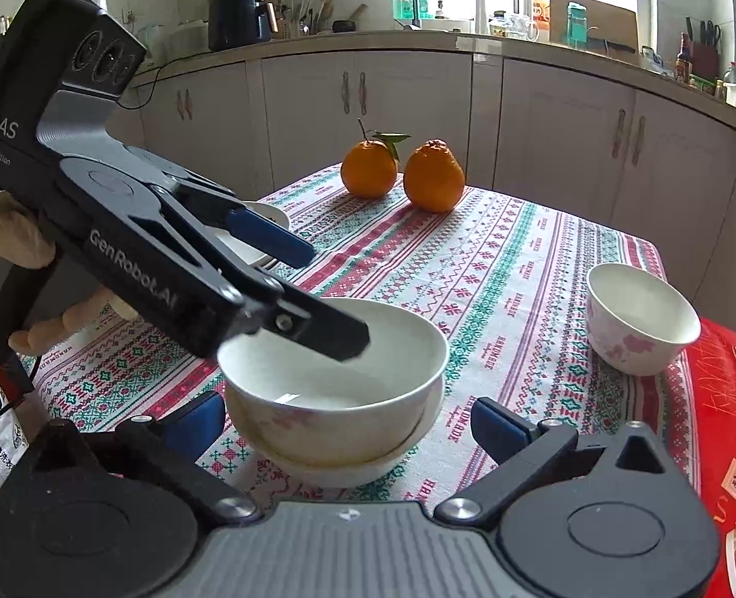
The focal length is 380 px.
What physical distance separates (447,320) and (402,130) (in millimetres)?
946

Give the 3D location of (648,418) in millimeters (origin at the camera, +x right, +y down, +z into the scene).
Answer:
(204, 84, 212)

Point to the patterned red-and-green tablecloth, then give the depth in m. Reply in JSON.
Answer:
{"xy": [491, 284], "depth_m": 0.350}

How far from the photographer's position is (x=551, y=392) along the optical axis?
0.791 feet

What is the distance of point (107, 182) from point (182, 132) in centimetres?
172.0

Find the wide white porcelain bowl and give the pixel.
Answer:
(334, 367)

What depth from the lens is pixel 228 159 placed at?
1444mm

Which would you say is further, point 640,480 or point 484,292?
point 484,292

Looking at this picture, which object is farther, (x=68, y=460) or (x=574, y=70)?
(x=574, y=70)

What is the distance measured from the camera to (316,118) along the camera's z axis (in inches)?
46.47

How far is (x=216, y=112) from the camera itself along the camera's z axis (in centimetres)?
133.3

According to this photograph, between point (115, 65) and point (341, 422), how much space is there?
0.559 feet

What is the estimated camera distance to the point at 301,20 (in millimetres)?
1344

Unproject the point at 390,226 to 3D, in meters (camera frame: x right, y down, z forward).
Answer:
(0.026, -0.084, 0.443)

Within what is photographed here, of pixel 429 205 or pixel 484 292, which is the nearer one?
pixel 484 292

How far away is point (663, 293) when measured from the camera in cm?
26.2

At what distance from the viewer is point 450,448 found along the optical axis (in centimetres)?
20.8

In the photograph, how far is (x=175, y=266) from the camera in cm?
8.3

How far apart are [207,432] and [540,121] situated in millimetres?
1076
